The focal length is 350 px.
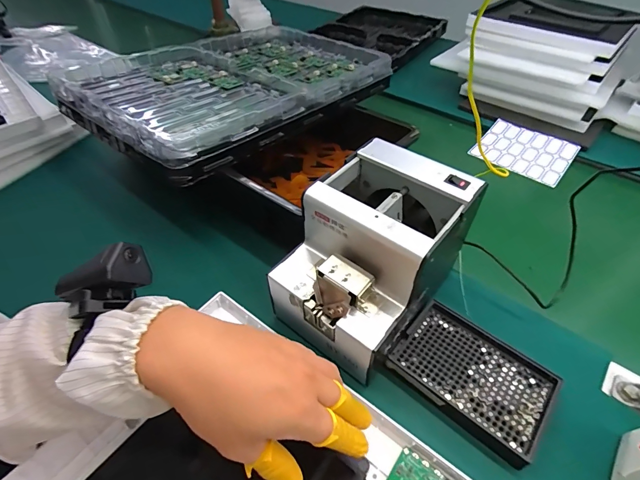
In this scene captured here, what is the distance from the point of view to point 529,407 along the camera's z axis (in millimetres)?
321

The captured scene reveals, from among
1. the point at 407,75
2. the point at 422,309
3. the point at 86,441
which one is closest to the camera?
the point at 86,441

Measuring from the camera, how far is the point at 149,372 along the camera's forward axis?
0.677ft

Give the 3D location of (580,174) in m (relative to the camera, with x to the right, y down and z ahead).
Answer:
(0.484, -0.122, 0.656)

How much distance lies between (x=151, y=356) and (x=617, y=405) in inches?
16.30

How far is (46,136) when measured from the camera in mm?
628

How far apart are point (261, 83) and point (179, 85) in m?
0.143

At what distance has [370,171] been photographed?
0.374m

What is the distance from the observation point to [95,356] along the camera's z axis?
0.211 meters

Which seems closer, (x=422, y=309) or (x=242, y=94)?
(x=422, y=309)

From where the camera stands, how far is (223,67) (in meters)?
0.693

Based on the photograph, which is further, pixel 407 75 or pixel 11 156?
pixel 407 75

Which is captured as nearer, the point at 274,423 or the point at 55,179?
the point at 274,423

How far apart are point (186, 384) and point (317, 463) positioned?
0.153 meters

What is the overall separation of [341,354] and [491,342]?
0.160m

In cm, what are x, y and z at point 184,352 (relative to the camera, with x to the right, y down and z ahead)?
(-7.9, 6.6, 20.7)

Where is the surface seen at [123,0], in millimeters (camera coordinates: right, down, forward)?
(-1117, -1363, 2008)

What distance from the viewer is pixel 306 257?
1.156 ft

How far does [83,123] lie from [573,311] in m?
1.018

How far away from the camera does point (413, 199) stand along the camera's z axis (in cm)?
36.3

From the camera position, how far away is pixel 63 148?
26.17 inches

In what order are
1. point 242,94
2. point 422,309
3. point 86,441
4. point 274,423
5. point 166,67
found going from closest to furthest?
point 274,423 < point 86,441 < point 422,309 < point 242,94 < point 166,67

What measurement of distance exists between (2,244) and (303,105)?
592mm
